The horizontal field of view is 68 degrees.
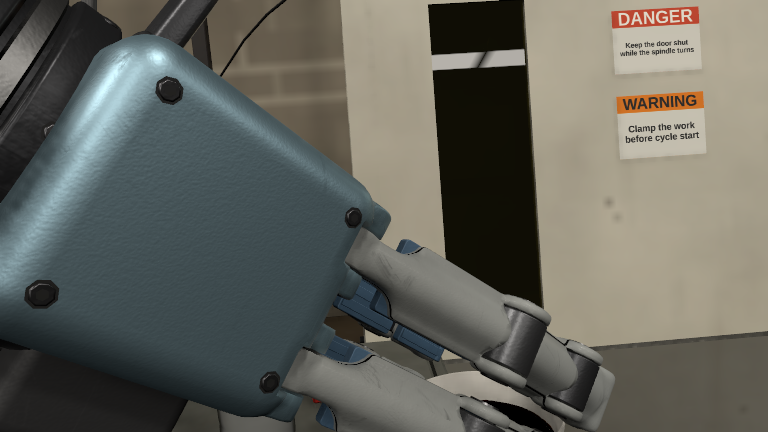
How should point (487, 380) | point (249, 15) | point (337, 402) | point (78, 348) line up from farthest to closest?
point (249, 15)
point (487, 380)
point (337, 402)
point (78, 348)

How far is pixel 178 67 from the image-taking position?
8.9 centimetres

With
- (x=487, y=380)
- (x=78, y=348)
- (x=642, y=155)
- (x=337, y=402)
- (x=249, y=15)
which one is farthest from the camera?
(x=249, y=15)

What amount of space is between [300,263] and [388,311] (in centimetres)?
3.4

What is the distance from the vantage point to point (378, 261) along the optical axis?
0.124 meters

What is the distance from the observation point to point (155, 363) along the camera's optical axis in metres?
0.092

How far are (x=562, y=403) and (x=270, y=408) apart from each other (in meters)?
0.090

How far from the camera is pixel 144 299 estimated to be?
0.293 feet

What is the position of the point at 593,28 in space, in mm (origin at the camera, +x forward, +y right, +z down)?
(942, 349, -312)

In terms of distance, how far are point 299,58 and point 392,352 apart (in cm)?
297.1

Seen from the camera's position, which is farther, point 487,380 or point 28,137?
point 487,380

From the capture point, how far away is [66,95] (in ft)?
0.297

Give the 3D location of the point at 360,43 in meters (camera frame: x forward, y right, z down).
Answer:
(0.920, -0.038, -0.280)

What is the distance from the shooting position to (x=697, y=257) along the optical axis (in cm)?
96.3

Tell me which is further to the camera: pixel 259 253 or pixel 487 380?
pixel 487 380

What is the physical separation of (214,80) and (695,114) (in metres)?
1.033

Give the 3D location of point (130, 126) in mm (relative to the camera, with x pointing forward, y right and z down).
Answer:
(85, -38, -13)

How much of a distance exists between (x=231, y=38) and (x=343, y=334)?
188.4cm

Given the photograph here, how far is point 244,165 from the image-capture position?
0.319 ft

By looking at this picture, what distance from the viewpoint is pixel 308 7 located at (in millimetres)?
3355

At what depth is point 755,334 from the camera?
97.9 cm

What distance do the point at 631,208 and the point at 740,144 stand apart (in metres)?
0.218

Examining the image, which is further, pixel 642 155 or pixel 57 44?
pixel 642 155
